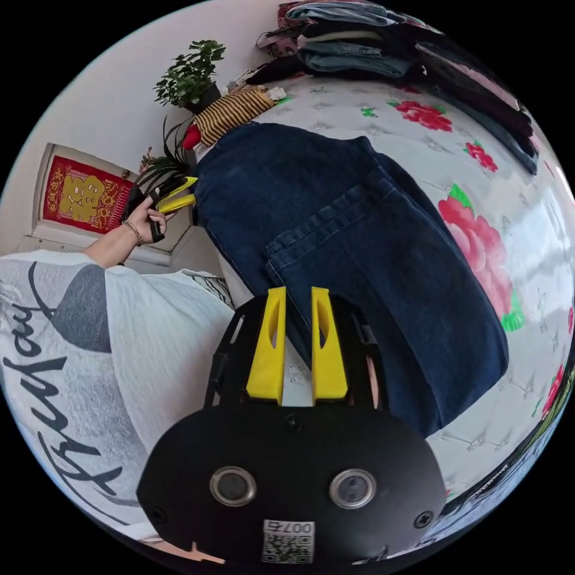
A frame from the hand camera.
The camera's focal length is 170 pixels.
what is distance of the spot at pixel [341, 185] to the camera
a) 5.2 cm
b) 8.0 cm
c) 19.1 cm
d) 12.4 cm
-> c
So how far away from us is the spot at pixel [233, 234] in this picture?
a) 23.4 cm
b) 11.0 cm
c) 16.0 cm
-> a
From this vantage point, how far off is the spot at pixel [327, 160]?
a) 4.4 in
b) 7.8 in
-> b
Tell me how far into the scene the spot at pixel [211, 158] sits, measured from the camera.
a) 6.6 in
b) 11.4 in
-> b
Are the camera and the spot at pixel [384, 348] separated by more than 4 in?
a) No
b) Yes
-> b
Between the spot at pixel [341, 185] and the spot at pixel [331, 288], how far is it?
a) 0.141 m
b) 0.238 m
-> a
